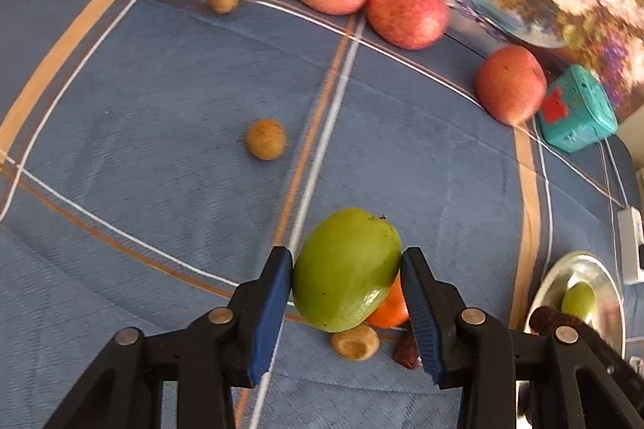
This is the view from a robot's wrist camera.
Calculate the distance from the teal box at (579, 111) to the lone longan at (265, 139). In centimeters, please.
Approx. 32.6 centimeters.
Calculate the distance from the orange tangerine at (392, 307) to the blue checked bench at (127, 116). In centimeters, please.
Approx. 20.5 centimeters.
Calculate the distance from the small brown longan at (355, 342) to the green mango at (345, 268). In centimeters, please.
Approx. 8.5 centimeters.
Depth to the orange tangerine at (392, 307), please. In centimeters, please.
Approx. 16.8 centimeters.
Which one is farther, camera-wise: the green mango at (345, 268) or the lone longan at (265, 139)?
The lone longan.
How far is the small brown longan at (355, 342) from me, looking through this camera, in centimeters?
Approx. 16.2 centimeters.
